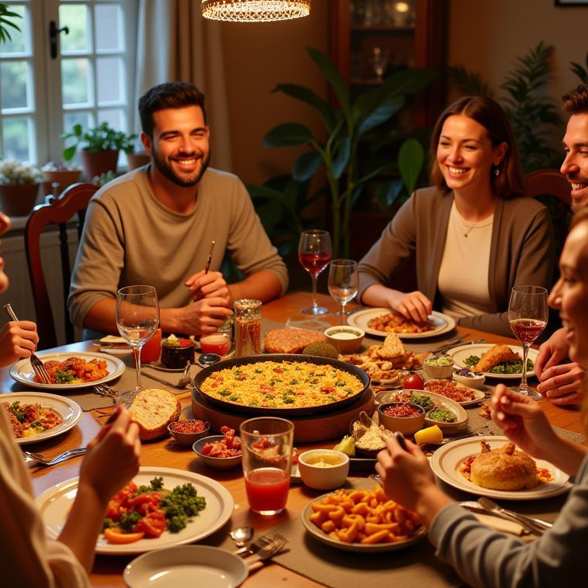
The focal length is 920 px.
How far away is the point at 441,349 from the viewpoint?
95.2 inches

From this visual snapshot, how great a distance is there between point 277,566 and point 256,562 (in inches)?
1.4

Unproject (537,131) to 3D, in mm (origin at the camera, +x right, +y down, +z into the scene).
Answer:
(1351, -905, 5115)

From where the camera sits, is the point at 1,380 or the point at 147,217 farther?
the point at 147,217

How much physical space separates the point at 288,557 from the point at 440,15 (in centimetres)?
444

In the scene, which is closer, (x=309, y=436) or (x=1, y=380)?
(x=309, y=436)

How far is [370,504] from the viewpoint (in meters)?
1.54

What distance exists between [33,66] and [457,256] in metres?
2.46

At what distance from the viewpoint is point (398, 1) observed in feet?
17.0

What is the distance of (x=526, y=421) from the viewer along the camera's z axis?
1.61 m

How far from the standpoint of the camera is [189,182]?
9.86 feet

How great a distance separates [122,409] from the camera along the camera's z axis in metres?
1.38

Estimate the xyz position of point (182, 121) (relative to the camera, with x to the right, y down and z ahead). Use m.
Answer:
(-0.37, -0.57, 2.99)

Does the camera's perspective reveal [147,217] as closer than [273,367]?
No

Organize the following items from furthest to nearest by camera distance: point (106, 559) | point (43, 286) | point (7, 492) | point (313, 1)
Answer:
1. point (313, 1)
2. point (43, 286)
3. point (106, 559)
4. point (7, 492)

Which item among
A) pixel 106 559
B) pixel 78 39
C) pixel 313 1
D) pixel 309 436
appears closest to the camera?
pixel 106 559

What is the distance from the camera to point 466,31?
5.38m

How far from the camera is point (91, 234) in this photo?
288 cm

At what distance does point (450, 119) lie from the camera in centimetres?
300

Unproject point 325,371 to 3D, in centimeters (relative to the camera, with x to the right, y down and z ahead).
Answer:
(7, 17, 207)

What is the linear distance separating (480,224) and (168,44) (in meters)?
2.22

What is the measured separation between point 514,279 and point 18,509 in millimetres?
2131

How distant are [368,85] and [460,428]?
3.79 metres
